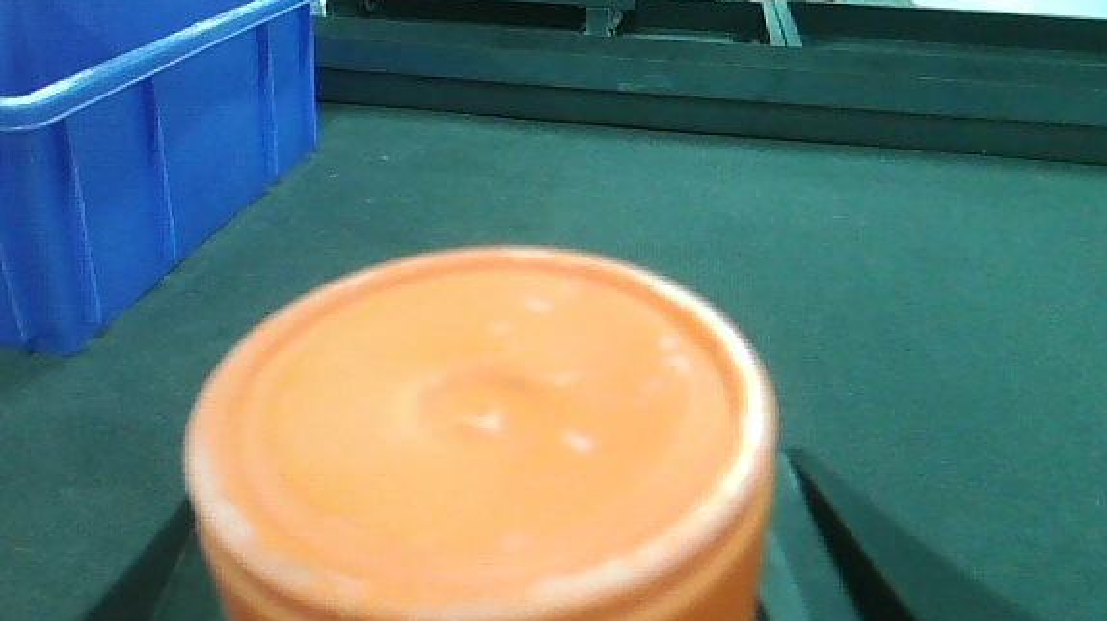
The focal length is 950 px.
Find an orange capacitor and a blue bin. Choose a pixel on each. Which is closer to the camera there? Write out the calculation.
Orange capacitor: at (485, 427), depth ≈ 8.1 cm
Blue bin: at (72, 116), depth ≈ 57.6 cm
Compare the depths: 8.1 < 57.6
Closer to the camera: orange capacitor
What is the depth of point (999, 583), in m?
0.432
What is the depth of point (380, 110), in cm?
112.2
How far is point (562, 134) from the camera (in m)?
1.050
